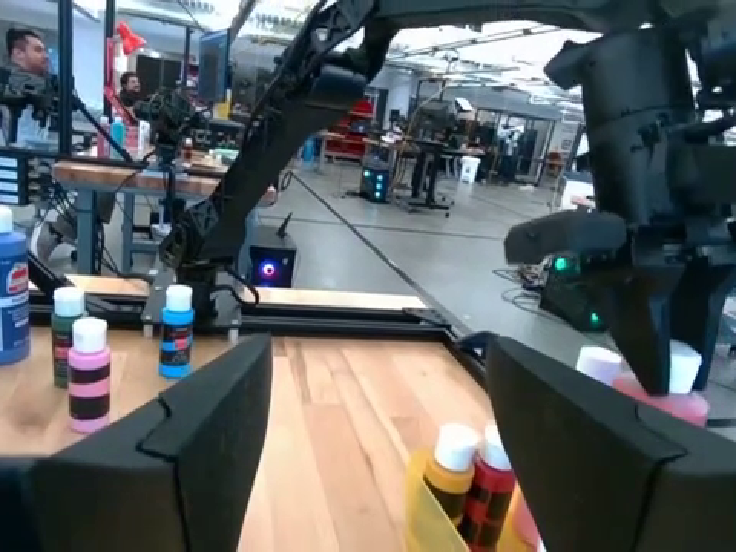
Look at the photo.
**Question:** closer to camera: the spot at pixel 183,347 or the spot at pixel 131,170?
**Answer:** spot at pixel 183,347

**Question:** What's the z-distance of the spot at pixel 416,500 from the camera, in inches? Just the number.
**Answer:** 14.3

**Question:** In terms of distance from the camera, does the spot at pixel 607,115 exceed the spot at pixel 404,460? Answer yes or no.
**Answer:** no

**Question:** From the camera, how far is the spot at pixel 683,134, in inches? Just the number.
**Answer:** 11.1

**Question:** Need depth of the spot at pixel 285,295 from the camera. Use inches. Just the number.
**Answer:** 32.8

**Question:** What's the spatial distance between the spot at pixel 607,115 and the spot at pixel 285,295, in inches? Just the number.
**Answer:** 24.2

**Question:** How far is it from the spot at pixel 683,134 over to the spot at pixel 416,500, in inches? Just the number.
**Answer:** 11.4

